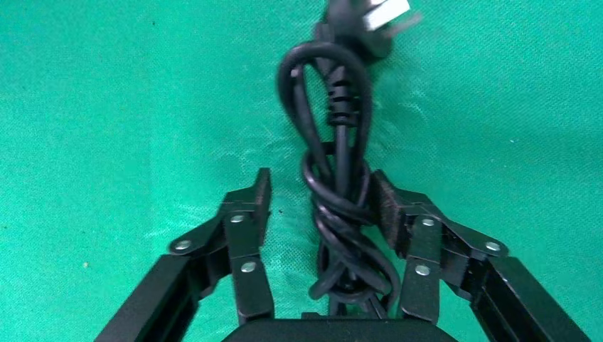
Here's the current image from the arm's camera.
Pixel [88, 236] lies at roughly 7.6 in from the camera.
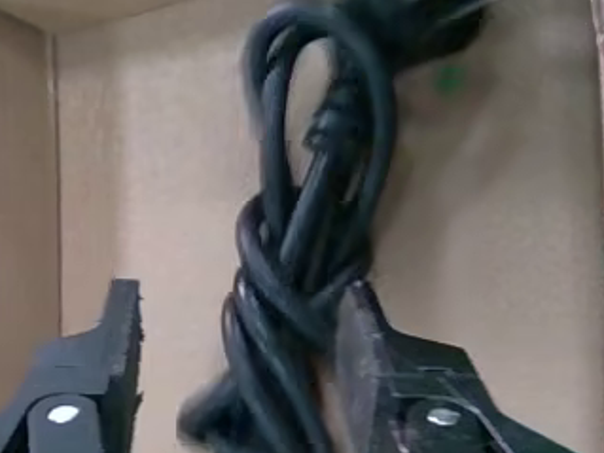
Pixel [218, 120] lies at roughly 9.8 in from the camera.
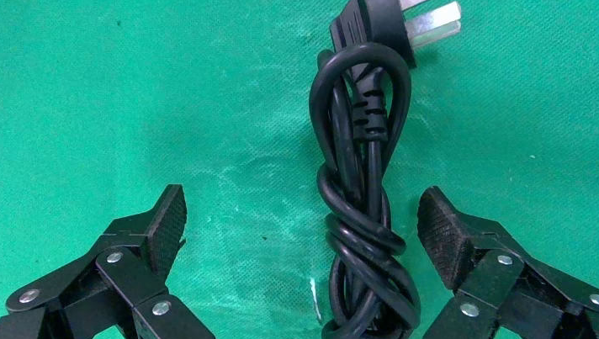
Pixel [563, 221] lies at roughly 6.5 in from the camera.
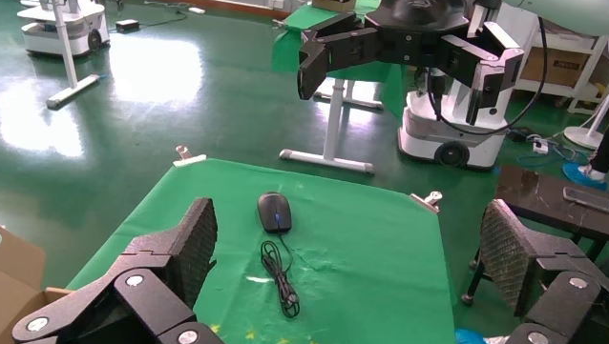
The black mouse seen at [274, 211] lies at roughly 36.5 in from the camera.
